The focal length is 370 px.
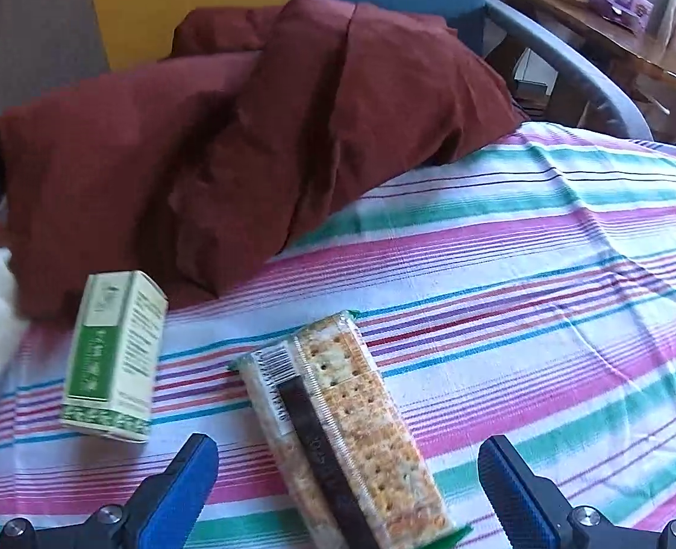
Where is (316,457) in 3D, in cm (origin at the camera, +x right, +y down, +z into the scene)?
(-0.8, 6.5, 12.2)

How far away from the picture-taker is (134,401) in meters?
0.135

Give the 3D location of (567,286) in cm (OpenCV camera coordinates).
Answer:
(12.5, 0.2, 17.5)

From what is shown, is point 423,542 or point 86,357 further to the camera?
point 86,357

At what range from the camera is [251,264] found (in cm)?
16.7

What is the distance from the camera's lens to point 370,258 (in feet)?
0.610

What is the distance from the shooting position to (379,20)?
0.518ft

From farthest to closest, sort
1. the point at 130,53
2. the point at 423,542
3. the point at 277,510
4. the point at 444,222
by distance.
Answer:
the point at 130,53
the point at 444,222
the point at 277,510
the point at 423,542

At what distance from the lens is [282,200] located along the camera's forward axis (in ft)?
0.533

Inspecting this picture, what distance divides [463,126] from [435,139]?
0.023 meters

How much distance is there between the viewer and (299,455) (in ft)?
0.402

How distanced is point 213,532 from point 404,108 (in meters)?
0.206

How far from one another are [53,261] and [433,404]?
0.194 meters

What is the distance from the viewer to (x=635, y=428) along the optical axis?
12.9cm

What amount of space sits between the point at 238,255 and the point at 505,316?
0.424 feet

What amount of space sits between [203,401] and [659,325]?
0.254 m

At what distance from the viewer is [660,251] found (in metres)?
0.187

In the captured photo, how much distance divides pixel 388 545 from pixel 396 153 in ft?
0.544

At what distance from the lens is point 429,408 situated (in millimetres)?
144

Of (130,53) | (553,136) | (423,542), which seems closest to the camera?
(423,542)

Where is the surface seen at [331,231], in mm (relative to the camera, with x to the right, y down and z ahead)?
(-4, -23, 195)

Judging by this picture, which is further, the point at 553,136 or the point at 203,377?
the point at 553,136

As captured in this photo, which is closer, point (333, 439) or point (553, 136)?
point (333, 439)
